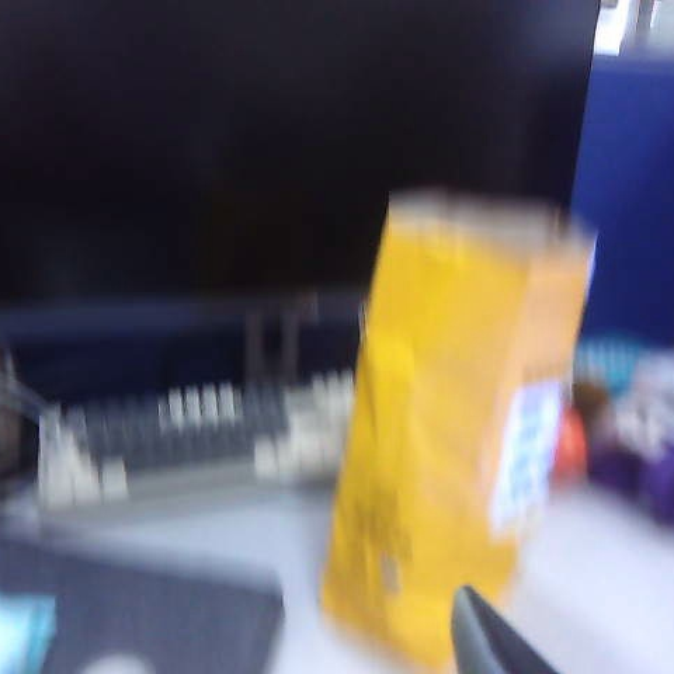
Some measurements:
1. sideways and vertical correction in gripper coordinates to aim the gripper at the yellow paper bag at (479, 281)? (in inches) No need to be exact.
5 in right / 2 in down.
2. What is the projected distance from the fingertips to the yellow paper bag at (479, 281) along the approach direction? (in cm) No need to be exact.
24 cm.
